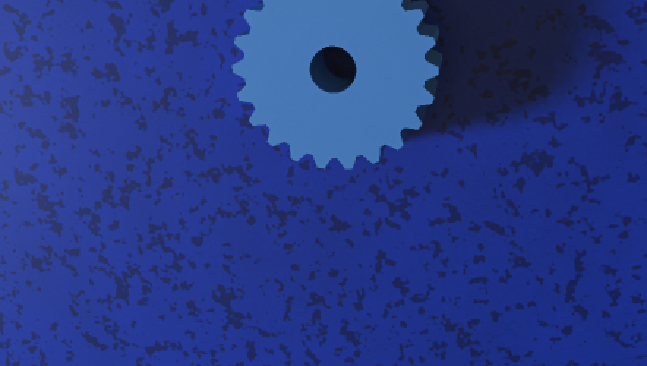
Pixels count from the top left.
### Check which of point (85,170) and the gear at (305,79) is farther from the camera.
Point (85,170) sits farther back.

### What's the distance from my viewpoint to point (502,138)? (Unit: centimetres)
Point (502,138) sits about 23.9 centimetres away.

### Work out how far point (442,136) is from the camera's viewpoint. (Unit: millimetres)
Maybe 242 millimetres.

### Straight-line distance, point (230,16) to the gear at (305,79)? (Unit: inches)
Around 1.4 inches.

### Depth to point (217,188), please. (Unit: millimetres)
It's roughly 260 millimetres from the lens.

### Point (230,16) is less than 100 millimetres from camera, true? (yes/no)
No

